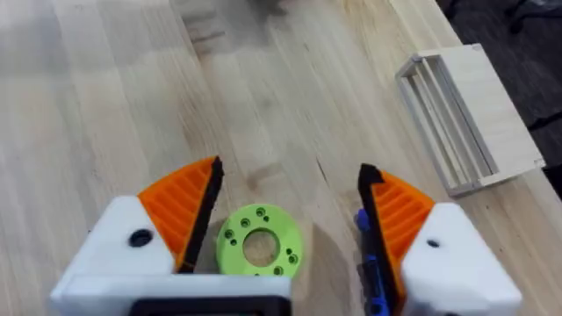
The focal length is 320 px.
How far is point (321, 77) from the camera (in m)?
0.43
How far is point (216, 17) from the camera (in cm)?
42.7
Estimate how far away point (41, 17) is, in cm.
37.4
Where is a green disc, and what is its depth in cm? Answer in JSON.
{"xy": [259, 248], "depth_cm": 33.4}
